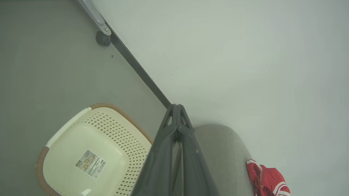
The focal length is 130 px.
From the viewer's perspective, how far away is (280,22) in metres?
0.448

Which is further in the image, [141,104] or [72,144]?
[141,104]

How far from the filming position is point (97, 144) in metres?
0.460

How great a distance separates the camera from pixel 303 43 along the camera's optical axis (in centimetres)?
46.6

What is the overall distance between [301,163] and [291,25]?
88.2 cm

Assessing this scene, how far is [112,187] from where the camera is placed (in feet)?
1.468

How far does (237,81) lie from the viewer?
2.034 feet

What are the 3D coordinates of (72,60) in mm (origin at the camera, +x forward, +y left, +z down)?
(467, 370, -156)

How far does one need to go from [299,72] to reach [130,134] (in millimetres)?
715

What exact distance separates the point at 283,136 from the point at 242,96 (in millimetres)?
374

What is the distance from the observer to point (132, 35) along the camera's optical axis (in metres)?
0.603

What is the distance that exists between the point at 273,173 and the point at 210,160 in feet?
0.853

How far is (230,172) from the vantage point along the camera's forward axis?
54.0cm

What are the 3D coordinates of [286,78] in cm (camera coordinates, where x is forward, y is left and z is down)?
(55.6, -48.2, -11.0)

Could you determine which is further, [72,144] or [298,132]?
[298,132]

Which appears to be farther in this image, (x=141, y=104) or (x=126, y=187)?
(x=141, y=104)

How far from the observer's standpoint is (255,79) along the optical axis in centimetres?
59.3
